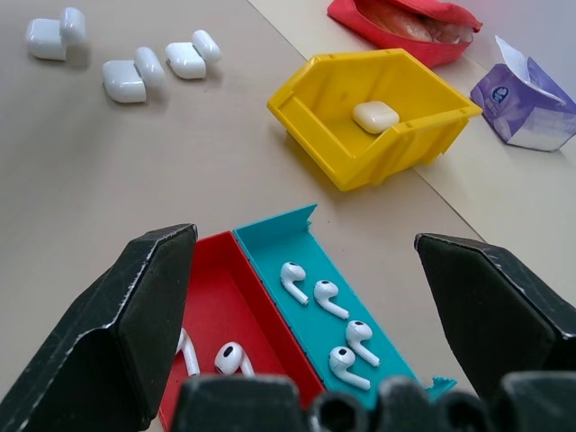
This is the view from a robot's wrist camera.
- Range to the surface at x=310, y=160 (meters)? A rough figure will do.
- 0.33 meters.
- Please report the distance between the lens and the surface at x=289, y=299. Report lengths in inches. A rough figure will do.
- 9 inches.
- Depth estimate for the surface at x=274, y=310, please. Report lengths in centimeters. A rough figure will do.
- 20 centimeters.
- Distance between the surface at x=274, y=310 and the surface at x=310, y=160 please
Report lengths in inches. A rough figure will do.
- 7 inches.
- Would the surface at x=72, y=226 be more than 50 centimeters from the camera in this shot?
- No.
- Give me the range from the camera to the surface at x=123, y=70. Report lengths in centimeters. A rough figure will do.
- 31 centimeters.
